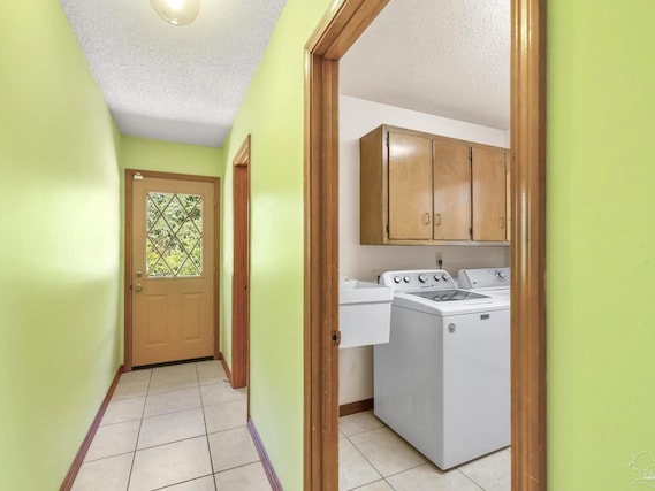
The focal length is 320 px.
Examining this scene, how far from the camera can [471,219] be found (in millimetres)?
2693

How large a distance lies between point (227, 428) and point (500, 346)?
1927mm

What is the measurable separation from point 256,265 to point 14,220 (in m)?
1.20

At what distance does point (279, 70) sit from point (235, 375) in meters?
2.53

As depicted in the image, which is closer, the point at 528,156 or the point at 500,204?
the point at 528,156

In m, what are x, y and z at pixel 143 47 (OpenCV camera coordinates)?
(-1.11, -1.19, 1.90)

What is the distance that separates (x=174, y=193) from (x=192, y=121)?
902 millimetres

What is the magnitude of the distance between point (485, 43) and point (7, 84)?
226 centimetres

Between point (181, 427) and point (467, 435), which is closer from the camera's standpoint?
point (467, 435)

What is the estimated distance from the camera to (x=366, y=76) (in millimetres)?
2239

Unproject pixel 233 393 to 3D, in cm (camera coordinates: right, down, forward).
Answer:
(-84, 131, 280)

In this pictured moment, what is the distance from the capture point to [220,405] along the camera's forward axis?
260cm

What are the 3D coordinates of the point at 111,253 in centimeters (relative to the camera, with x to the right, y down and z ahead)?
(-195, 7, 284)

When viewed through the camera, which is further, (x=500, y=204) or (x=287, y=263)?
(x=500, y=204)

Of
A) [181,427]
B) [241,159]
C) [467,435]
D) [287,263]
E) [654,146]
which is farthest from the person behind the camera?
[241,159]

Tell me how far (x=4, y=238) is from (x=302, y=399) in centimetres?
125

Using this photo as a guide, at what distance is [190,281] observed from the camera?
3.56 meters

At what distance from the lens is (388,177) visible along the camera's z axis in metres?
2.35

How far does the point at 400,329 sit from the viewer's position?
2.17m

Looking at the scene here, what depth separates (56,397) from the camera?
153cm

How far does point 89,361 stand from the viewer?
2091mm

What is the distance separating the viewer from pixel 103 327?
2.51m

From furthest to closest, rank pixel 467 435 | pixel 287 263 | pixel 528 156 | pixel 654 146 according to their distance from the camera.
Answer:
pixel 467 435, pixel 287 263, pixel 528 156, pixel 654 146
